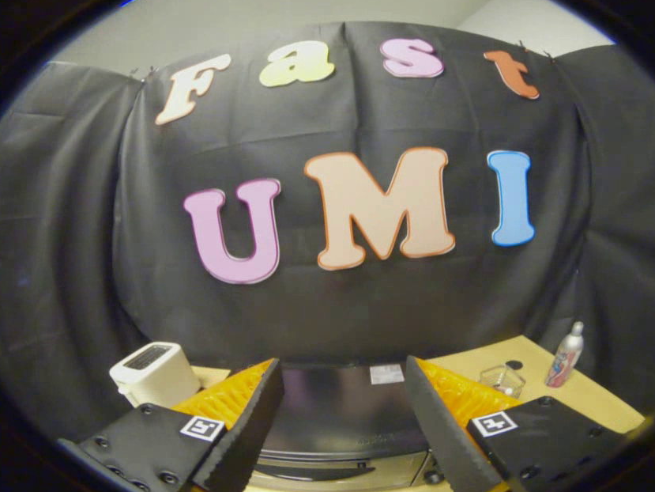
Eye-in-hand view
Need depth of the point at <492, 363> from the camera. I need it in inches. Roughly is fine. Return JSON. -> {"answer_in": 21}
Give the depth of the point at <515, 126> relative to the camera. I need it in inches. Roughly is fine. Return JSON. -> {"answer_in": 22}
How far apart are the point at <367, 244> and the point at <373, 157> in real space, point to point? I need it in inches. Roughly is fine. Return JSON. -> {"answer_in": 10}
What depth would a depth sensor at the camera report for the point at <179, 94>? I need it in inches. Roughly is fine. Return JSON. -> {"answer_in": 26}
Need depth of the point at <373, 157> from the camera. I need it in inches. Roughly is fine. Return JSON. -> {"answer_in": 24}
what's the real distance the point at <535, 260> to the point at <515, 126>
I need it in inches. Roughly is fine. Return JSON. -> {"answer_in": 20}
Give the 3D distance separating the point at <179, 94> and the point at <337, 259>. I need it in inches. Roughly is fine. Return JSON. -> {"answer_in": 35}
